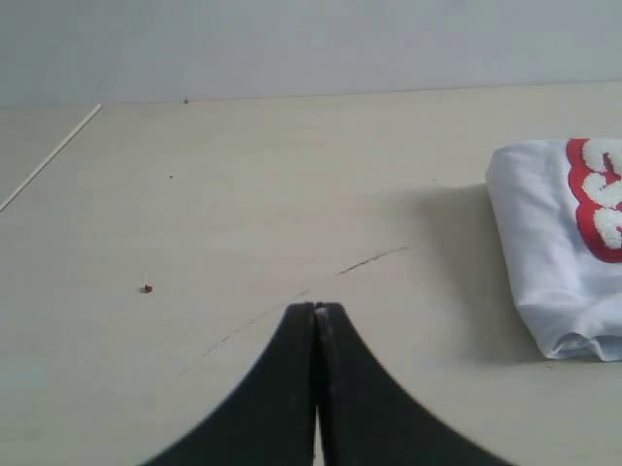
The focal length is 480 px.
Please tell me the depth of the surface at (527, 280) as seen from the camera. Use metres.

0.336 m

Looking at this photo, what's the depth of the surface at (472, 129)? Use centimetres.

56.8 cm

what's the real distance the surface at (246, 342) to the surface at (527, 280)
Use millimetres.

201 mm

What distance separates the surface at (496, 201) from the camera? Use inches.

15.6 in

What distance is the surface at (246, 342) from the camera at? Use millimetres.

336 mm

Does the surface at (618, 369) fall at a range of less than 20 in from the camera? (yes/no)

yes

